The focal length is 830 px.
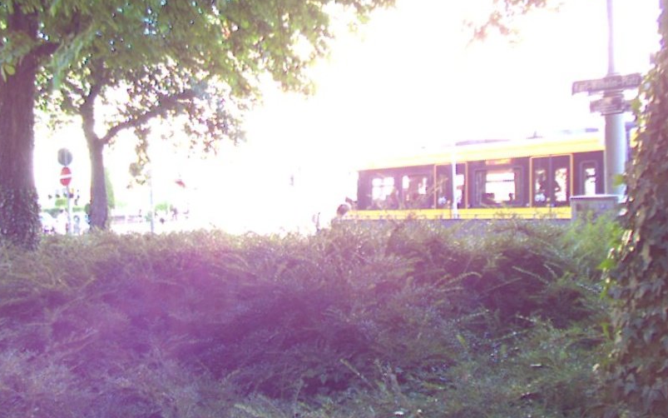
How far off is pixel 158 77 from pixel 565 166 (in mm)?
12601

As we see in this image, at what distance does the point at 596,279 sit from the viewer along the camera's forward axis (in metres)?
5.99

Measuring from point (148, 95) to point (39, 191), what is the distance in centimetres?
796

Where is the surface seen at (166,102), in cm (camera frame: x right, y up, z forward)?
(-413, 255, 2011)

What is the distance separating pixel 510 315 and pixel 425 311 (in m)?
0.91

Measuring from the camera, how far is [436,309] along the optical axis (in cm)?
539

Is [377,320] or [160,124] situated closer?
[377,320]

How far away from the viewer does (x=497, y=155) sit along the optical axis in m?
28.0

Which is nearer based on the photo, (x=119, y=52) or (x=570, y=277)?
(x=570, y=277)

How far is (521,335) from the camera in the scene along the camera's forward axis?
598cm

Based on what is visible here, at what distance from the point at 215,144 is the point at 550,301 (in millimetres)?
17344

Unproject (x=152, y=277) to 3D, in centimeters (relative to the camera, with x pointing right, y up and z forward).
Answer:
(-125, -46, 561)

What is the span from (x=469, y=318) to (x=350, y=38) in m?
5.47

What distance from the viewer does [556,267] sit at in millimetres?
6605

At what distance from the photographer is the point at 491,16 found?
9129mm

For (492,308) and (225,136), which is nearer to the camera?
(492,308)

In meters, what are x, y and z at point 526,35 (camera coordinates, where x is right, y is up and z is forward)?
(2.05, 1.82, 9.29)

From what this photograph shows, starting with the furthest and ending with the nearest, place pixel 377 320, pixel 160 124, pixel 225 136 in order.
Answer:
pixel 160 124 > pixel 225 136 > pixel 377 320

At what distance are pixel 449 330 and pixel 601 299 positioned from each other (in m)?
1.15

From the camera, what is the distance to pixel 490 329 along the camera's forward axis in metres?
6.13

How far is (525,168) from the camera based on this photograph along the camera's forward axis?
1064 inches

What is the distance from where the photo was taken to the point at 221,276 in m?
5.77

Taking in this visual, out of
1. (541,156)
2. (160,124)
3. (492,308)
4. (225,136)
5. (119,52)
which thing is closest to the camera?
(492,308)
